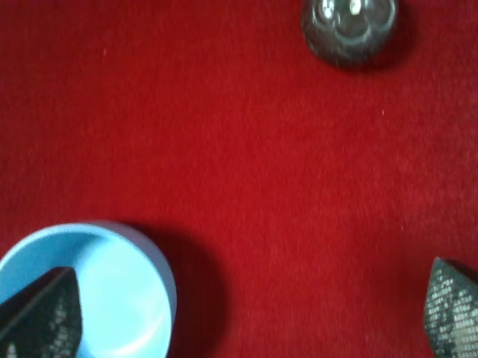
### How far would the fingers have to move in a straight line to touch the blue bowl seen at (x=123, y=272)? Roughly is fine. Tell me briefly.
9 inches, roughly.

